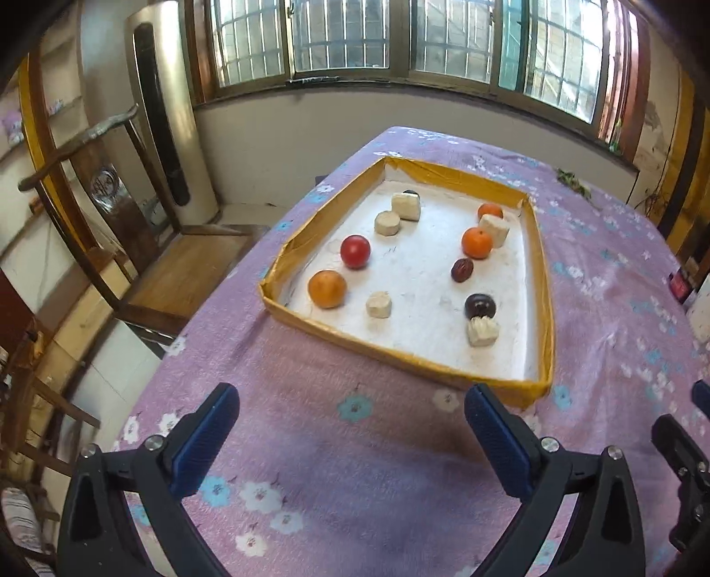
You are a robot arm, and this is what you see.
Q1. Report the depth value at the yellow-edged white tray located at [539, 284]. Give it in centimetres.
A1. ~21.4 centimetres.

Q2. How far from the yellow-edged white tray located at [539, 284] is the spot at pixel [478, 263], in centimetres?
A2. ~7.4 centimetres.

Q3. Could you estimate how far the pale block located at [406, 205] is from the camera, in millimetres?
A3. ~305 millimetres.

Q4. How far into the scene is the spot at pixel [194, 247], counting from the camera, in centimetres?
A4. ~75.5 centimetres.

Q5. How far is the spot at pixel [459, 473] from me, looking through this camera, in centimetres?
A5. ~14.2 centimetres.

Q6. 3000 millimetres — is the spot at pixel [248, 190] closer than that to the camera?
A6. Yes.

